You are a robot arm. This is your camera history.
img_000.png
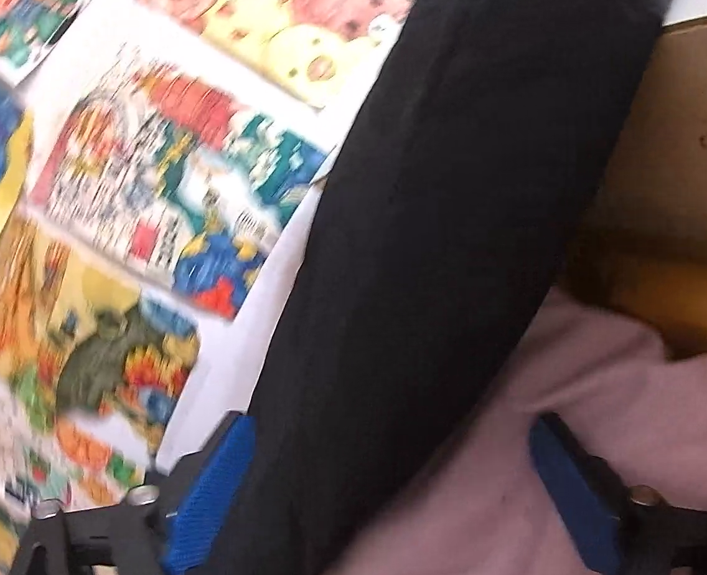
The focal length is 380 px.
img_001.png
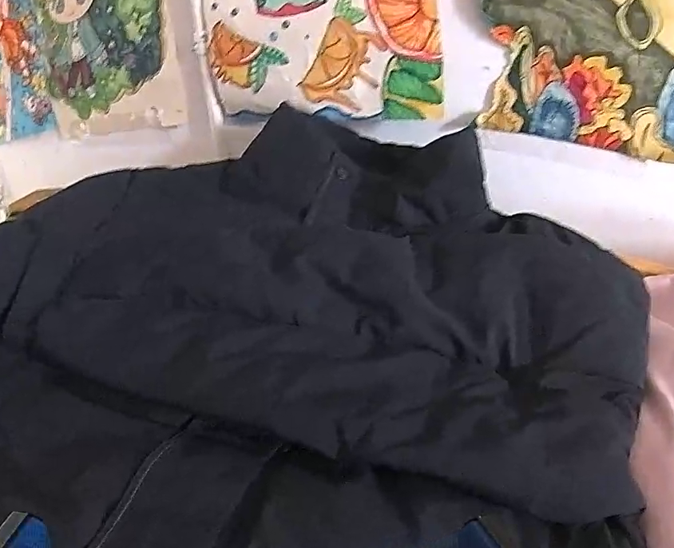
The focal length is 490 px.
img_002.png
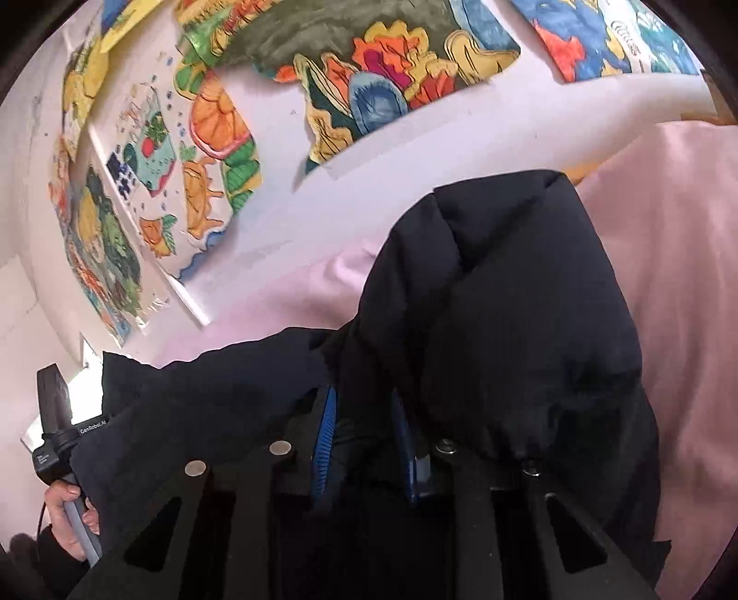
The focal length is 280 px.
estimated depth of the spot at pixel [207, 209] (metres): 0.270
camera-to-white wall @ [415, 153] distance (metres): 0.209
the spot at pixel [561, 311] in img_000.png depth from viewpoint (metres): 0.110
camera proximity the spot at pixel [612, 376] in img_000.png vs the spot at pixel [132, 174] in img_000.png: spot at pixel [612, 376] in img_000.png
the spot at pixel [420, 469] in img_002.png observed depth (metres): 0.070
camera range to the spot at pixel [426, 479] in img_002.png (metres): 0.067
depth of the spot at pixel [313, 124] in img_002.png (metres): 0.211
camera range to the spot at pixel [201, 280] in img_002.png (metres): 0.350
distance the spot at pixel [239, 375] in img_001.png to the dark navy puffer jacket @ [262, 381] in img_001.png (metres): 0.014
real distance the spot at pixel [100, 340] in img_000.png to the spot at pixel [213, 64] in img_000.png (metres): 0.403
